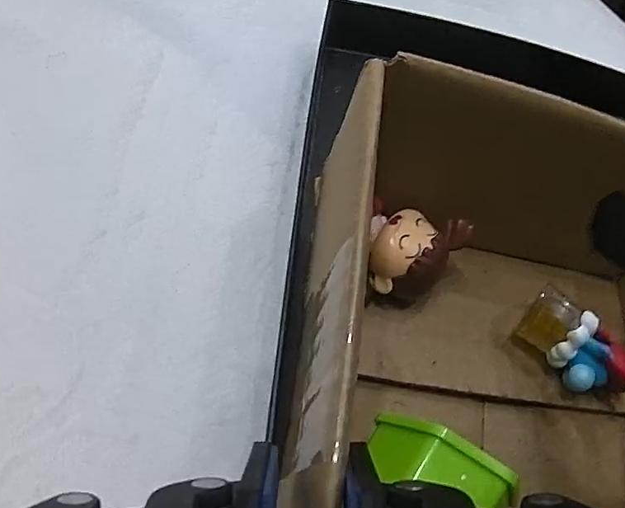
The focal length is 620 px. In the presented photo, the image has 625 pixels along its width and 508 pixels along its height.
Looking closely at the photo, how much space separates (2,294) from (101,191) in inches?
2.40

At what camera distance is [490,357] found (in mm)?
236

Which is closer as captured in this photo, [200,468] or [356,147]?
[356,147]

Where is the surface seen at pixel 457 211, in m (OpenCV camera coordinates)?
(0.057, -0.017, 0.239)

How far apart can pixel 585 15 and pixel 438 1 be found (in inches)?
4.63

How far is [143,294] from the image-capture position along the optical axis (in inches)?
9.06

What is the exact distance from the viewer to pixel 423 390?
22.8 cm

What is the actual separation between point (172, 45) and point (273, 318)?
0.161 meters

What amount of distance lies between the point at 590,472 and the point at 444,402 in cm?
7.1

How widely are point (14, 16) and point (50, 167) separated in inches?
4.74

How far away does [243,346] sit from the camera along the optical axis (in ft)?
0.744

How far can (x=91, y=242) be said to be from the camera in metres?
0.237

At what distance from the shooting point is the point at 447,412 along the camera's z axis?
225 millimetres

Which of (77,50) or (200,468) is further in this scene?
(77,50)

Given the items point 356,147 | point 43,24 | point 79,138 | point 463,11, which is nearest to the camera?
point 356,147

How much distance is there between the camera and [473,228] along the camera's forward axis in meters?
0.229

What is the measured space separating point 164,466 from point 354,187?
0.116 m

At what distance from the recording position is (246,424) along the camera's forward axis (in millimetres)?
212

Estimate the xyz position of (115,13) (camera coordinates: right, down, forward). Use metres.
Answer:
(-0.108, -0.135, 0.310)

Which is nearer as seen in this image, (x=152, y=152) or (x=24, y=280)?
(x=24, y=280)

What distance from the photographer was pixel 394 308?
0.783 feet

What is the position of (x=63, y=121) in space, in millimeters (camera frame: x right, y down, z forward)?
(-116, -64, 266)

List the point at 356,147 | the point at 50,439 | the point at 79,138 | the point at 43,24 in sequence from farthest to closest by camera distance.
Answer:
the point at 43,24 → the point at 79,138 → the point at 50,439 → the point at 356,147
